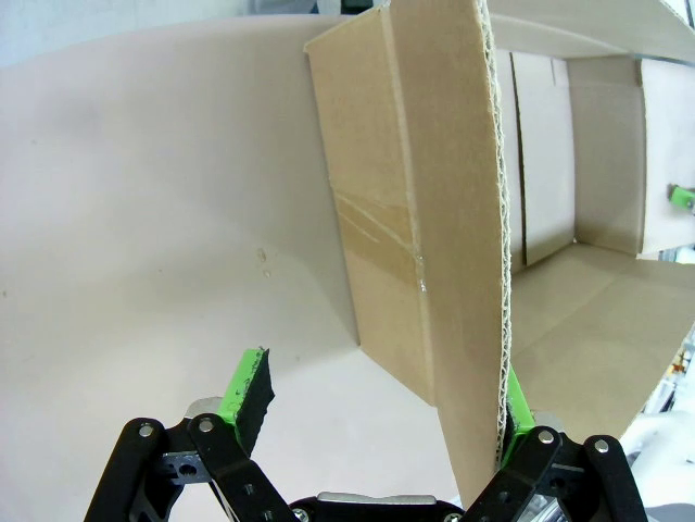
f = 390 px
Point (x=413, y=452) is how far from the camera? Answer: 0.419 m
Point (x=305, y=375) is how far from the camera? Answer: 0.323 m
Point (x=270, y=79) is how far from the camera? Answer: 0.252 m
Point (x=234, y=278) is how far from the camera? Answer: 0.275 m
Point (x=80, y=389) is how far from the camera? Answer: 0.232 m
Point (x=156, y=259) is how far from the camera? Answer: 0.245 m
